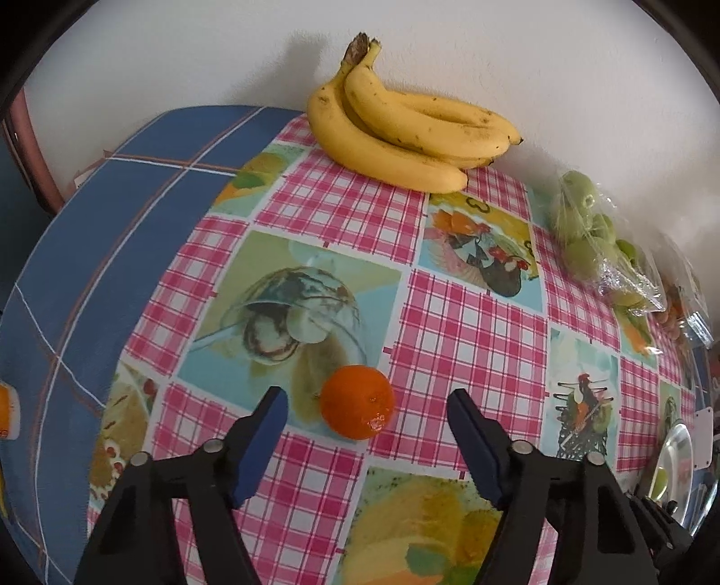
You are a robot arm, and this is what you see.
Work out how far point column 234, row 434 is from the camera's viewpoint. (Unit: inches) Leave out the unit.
2.8
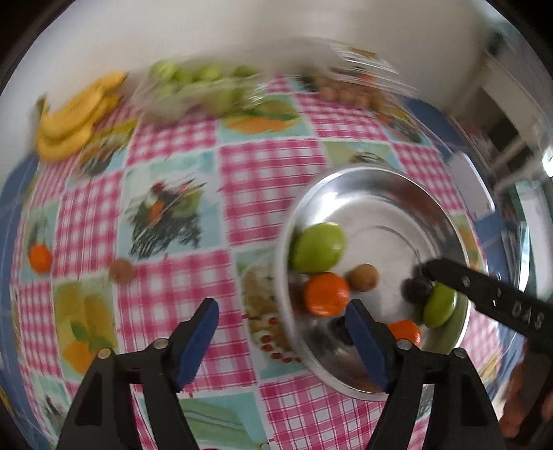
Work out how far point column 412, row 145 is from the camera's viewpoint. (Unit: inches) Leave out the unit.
11.1
